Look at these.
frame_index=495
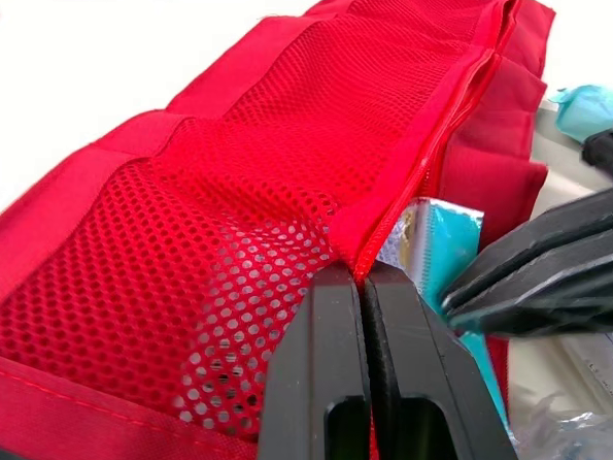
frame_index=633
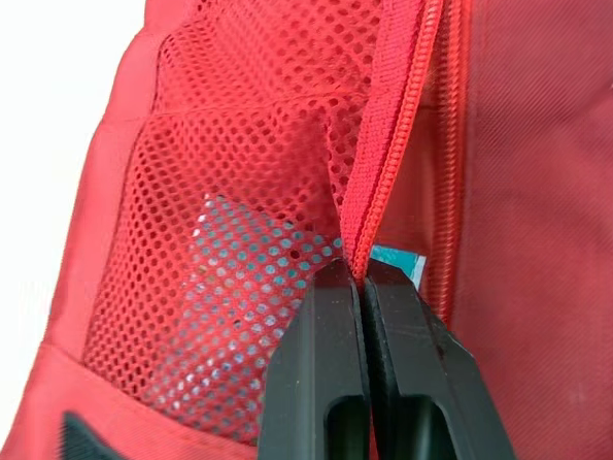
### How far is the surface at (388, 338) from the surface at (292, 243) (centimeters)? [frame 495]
5.4 cm

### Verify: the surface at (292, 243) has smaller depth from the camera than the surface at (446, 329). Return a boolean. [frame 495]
False

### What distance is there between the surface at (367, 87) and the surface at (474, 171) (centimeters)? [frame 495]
5.6 cm

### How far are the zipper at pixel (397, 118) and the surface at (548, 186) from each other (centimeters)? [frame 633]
4.1 cm

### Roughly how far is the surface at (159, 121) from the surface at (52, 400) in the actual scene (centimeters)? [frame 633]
9.5 cm

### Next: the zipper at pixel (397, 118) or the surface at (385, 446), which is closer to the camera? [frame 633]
The surface at (385, 446)

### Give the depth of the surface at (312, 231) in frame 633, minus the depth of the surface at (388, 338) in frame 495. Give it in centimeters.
4.2 cm

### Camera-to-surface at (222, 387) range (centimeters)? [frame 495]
9.3 cm

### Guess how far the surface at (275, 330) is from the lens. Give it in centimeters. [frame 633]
10.5 cm

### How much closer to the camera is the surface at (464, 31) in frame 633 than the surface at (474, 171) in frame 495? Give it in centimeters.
6.4 cm

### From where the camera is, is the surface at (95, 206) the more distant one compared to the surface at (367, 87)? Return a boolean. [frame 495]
False

